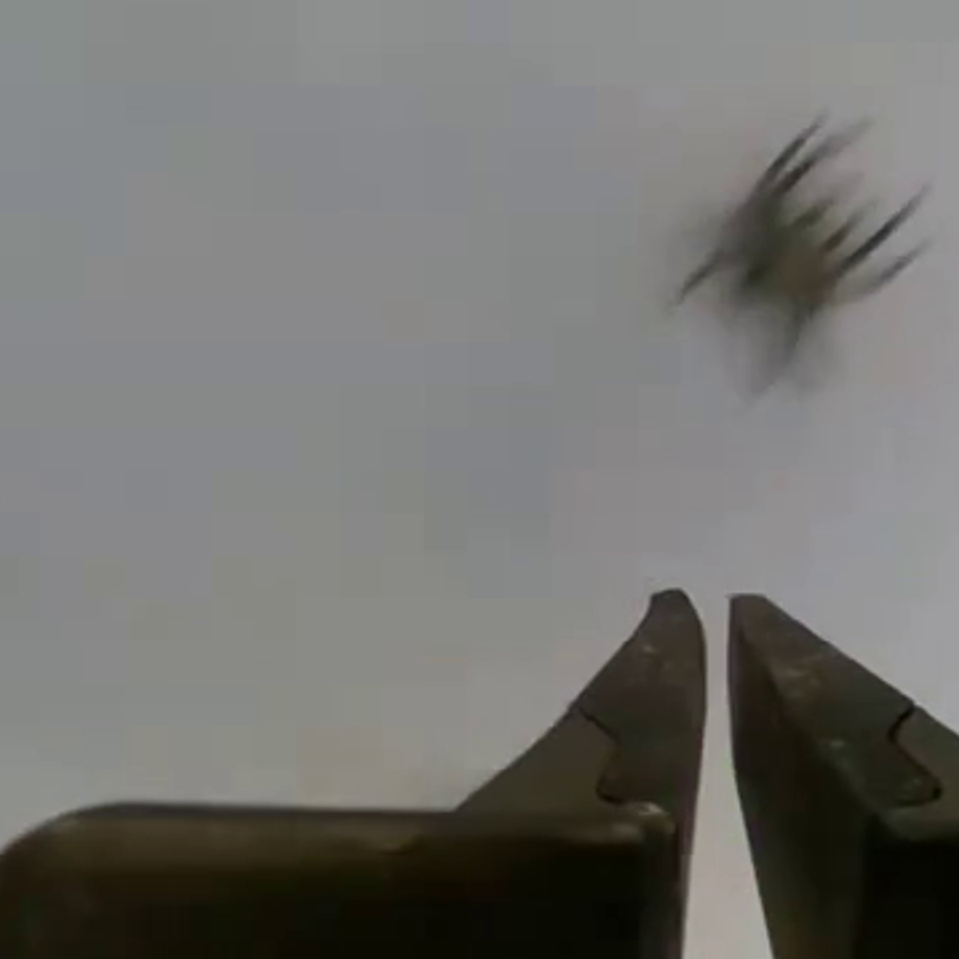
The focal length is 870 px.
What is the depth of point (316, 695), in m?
0.127
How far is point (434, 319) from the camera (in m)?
0.118
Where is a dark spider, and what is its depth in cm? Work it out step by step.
Pixel: (789, 255)
Endpoints: (752, 190), (853, 301)
Size in pixels = √((853 - 752)² + (301 - 190)²) = 150 px
Real size ≈ 2.2 cm
Distance = focal length × real size / size in pixels = 870 × 2.2 / 150 = 12.8 cm
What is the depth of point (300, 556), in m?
0.122
